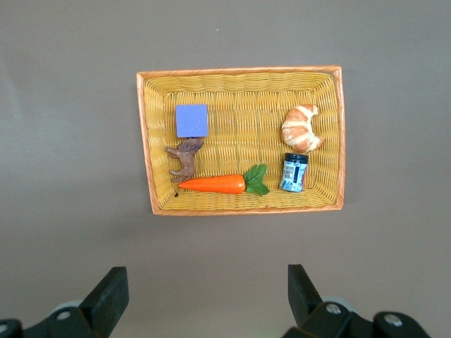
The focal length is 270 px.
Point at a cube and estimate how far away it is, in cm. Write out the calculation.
Location: (192, 120)
Edges: (176, 120), (207, 120)
Span in the image = 207 - 176 = 31 px
Actual span ≈ 6.1 cm
Depth = focal length * actual span / span in the image = 270 * 6.1 / 31 = 53.1 cm
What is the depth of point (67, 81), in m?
0.580
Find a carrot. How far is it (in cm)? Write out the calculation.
Location: (234, 183)
Edges: (186, 188), (262, 179)
Span in the image = sqrt((262 - 186)^2 + (188 - 179)^2) = 77 px
Actual span ≈ 16.6 cm
Depth = focal length * actual span / span in the image = 270 * 16.6 / 77 = 58.2 cm
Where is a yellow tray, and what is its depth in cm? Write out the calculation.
Location: (249, 101)
Edges: (143, 144), (344, 137)
Span in the image = sqrt((344 - 143)^2 + (144 - 137)^2) = 201 px
Actual span ≈ 39.8 cm
Depth = focal length * actual span / span in the image = 270 * 39.8 / 201 = 53.5 cm
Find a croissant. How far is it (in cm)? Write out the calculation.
Location: (298, 134)
Edges: (297, 106), (306, 152)
Span in the image = sqrt((306 - 297)^2 + (152 - 106)^2) = 47 px
Actual span ≈ 9.5 cm
Depth = focal length * actual span / span in the image = 270 * 9.5 / 47 = 54.6 cm
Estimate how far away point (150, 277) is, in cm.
64.3
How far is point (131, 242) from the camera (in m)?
0.631
